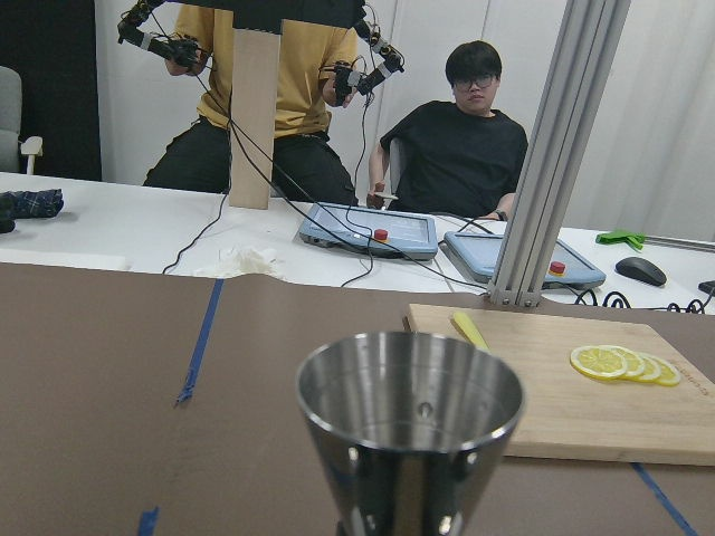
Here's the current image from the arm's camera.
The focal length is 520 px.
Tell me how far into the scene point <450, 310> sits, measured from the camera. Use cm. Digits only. 64.1
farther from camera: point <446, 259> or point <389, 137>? point <389, 137>
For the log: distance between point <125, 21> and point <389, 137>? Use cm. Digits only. 105.7
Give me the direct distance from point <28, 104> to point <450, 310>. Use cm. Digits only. 216.7
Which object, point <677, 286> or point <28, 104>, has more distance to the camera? point <28, 104>
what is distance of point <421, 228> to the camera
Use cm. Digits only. 119.8
